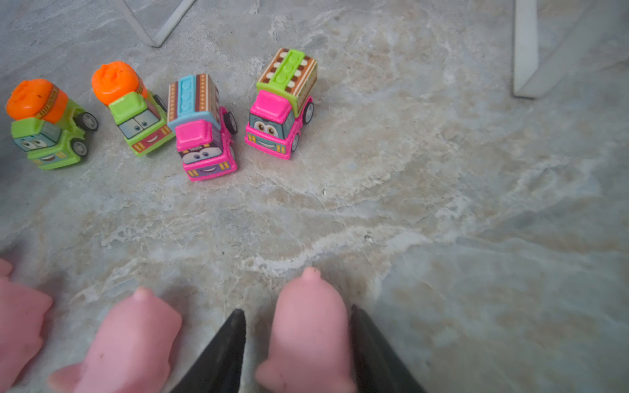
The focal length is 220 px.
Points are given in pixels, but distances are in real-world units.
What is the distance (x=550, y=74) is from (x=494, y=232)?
0.08m

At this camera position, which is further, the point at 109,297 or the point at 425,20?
the point at 425,20

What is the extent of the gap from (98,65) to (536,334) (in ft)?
1.14

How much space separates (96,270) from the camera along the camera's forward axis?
0.13m

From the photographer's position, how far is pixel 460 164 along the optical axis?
11.9cm

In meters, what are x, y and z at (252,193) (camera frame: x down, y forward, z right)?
(-0.001, 0.132, -0.027)

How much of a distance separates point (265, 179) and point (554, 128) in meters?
0.16

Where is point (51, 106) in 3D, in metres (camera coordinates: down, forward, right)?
(-0.056, 0.146, -0.163)

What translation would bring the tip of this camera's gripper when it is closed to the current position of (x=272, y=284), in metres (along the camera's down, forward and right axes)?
(-0.009, 0.016, -0.012)

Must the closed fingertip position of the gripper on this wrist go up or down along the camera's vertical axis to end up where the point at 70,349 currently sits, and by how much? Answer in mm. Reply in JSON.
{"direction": "down", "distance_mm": 24}

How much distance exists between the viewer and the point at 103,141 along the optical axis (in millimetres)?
167

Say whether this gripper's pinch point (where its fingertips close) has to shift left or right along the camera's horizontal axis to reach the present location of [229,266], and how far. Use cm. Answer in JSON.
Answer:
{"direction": "left", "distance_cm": 3.5}

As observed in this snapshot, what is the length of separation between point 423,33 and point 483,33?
0.04 metres

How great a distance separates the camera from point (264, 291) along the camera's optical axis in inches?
4.32

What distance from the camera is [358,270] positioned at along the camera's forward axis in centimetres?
10.7

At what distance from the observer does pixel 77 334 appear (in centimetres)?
11.6

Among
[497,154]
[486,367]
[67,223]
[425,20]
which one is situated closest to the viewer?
[486,367]

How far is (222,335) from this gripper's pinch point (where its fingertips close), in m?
0.03

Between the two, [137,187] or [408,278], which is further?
[137,187]

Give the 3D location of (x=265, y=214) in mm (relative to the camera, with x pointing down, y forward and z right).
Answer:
(10, 126, -18)

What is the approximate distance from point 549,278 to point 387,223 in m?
0.07

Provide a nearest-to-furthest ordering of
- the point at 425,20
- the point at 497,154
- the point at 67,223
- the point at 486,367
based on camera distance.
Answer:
1. the point at 486,367
2. the point at 497,154
3. the point at 67,223
4. the point at 425,20

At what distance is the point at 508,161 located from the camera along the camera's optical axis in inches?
4.58

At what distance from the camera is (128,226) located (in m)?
0.14

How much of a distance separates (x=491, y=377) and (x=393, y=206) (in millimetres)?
72

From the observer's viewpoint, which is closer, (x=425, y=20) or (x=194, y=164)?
(x=194, y=164)

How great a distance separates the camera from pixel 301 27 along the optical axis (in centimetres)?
18.4
